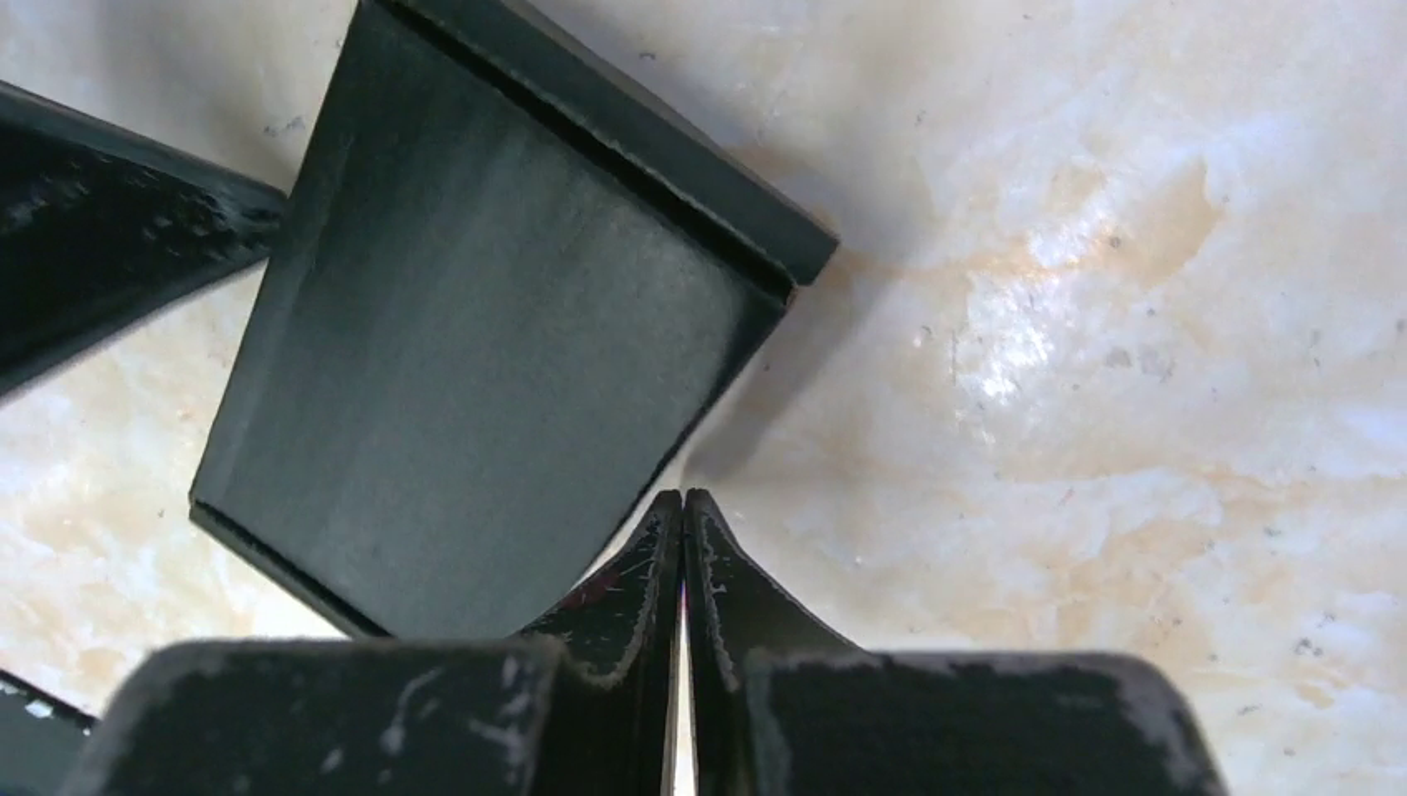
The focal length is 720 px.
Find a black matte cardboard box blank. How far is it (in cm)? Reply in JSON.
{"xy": [540, 266], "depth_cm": 11.8}
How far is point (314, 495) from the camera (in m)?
0.150
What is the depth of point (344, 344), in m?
0.135
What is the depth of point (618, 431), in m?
0.126
